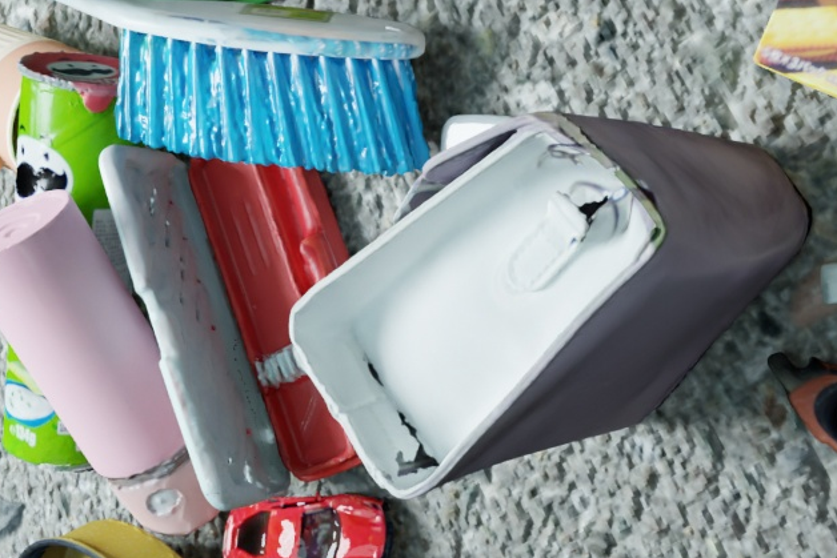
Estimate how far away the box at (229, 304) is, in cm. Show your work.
Edge pixels: (131, 145), (250, 504)
Physical size parallel to the image plane ~ 19.9 cm
Apparent size = sqrt((250 - 131)**2 + (504 - 145)**2) = 378 px
Focal length ~ 1220 px
Distance from the camera = focal length * physical size / apparent size = 1220 * 19.9 / 378 = 64.2 cm
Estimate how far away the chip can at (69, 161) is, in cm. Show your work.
Edge pixels: (69, 51), (53, 466)
Physical size parallel to the image plane ~ 23.9 cm
Apparent size = sqrt((69 - 53)**2 + (466 - 51)**2) = 415 px
Distance from the camera = focal length * physical size / apparent size = 1220 * 23.9 / 415 = 70.3 cm
